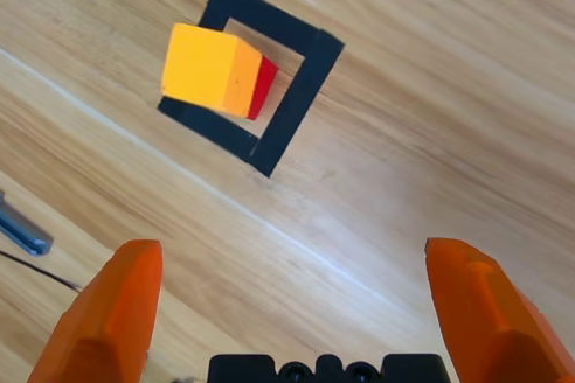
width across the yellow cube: 5.3 centimetres.
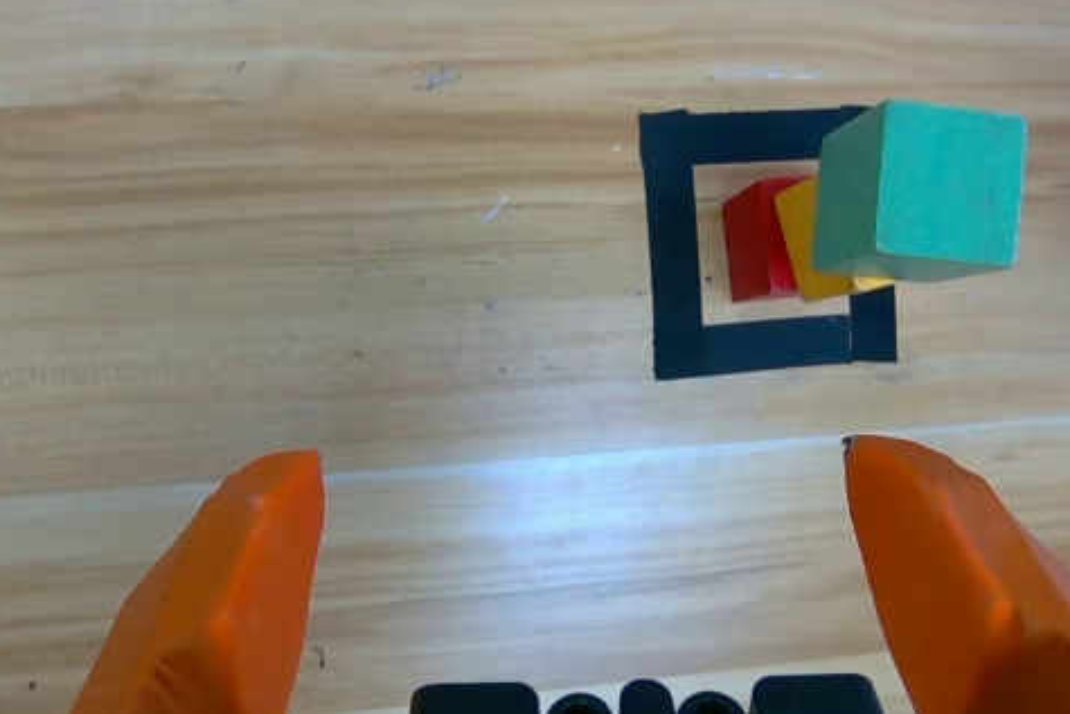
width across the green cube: 5.3 centimetres.
